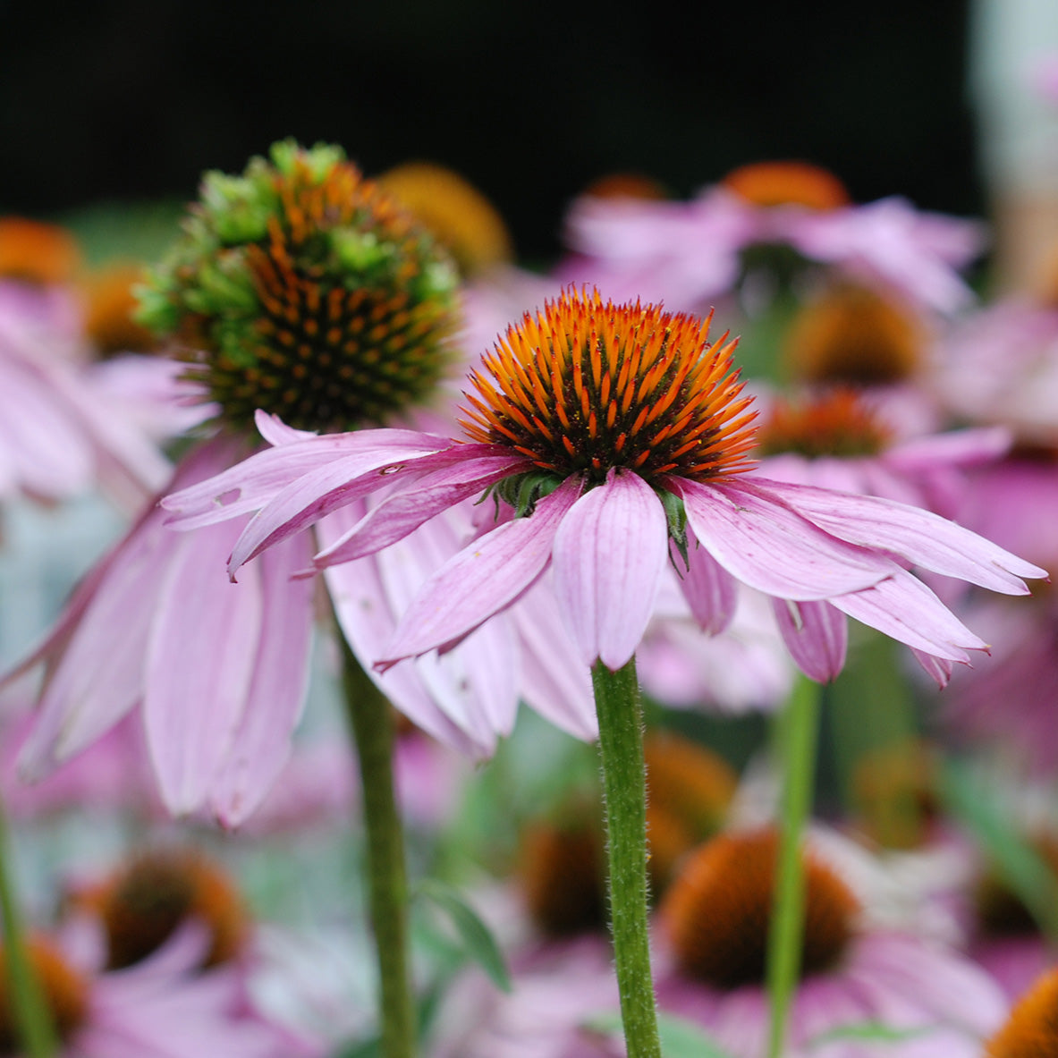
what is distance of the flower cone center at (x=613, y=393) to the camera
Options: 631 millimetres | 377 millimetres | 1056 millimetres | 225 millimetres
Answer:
225 millimetres
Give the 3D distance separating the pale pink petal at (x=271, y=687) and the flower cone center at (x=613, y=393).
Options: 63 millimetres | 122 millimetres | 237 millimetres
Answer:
63 millimetres
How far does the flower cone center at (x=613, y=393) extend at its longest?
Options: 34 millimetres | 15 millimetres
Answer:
34 millimetres
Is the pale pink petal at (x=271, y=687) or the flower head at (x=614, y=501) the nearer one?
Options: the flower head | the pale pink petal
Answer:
the flower head
